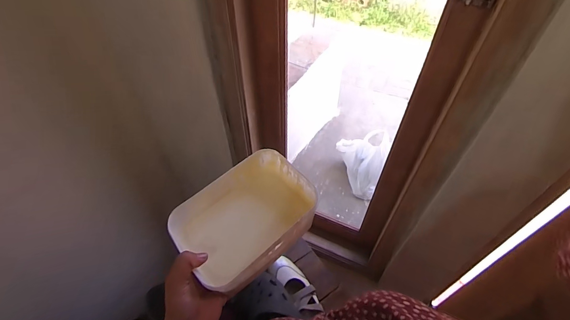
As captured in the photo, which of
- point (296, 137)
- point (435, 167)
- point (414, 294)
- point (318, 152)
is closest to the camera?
point (435, 167)

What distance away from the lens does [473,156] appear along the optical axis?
47.8 cm

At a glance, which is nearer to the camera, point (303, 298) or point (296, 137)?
point (303, 298)

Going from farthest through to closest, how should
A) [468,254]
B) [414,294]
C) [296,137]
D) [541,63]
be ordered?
[296,137], [414,294], [468,254], [541,63]

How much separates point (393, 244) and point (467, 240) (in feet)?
0.55

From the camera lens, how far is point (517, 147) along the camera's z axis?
44.2 centimetres

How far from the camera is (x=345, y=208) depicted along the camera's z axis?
143.5cm

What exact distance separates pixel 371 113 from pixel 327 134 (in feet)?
1.55

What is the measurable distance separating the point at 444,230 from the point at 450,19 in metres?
0.42

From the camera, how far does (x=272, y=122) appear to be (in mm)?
756

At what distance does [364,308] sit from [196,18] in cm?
51.4

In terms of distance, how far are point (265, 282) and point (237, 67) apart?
46.4 centimetres

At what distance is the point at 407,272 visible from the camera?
804 millimetres

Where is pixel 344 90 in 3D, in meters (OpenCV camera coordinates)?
(0.428, -0.505, 2.190)

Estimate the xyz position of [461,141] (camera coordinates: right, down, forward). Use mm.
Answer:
(277, -29, 475)

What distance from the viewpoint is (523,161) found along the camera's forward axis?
0.45 meters

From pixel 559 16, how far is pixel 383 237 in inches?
23.11

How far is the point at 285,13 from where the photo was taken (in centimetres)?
56.8

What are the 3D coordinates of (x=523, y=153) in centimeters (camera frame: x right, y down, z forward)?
(34.9, -1.0, 44.3)

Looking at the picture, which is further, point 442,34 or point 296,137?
point 296,137

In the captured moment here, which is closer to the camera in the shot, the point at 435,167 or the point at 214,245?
the point at 214,245

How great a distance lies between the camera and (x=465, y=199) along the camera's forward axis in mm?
557

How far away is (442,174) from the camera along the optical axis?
0.53 metres
